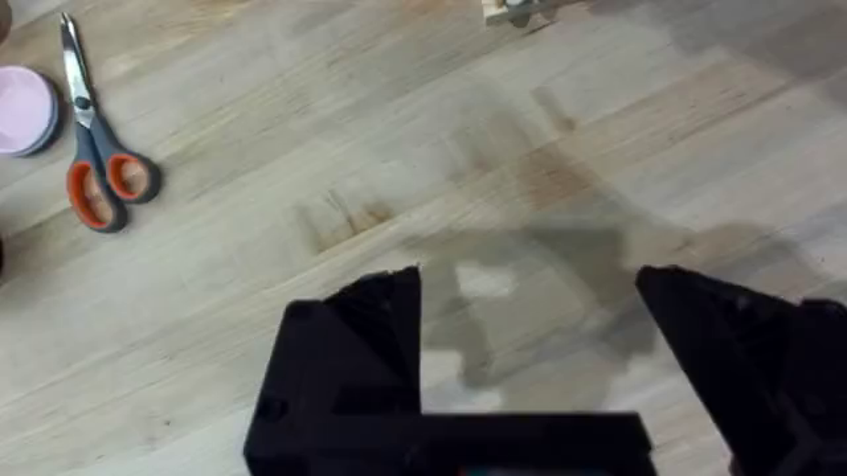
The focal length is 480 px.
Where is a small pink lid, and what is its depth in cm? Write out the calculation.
Position in the image: (27, 109)
Edge pixels: (27, 70), (27, 152)
Size in pixels = 152 - 70 = 82 px
True size ≈ 7.4 cm
Depth = focal length × true size / size in pixels = 480 × 7.4 / 82 = 43.3 cm
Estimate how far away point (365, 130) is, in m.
0.411
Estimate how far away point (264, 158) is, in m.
0.419
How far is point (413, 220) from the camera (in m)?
0.400
